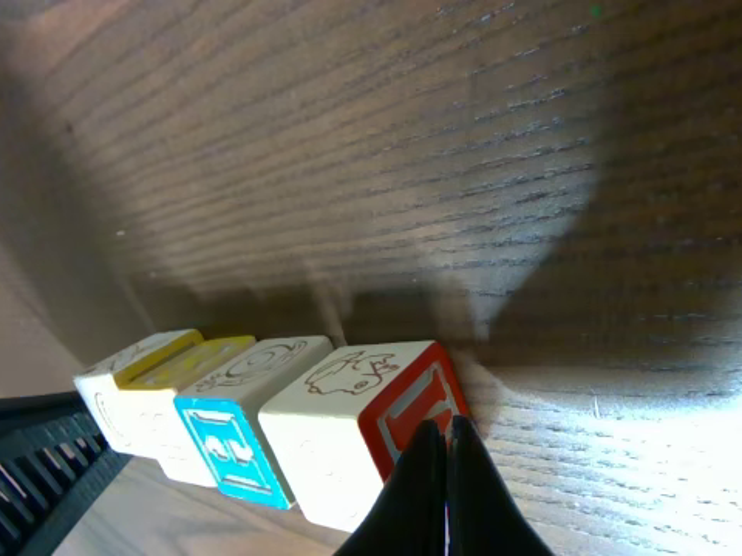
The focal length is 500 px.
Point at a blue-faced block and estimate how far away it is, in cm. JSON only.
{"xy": [218, 403], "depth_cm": 11.2}
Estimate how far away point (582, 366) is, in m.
0.095
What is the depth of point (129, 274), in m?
0.175
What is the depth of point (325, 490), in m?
0.101
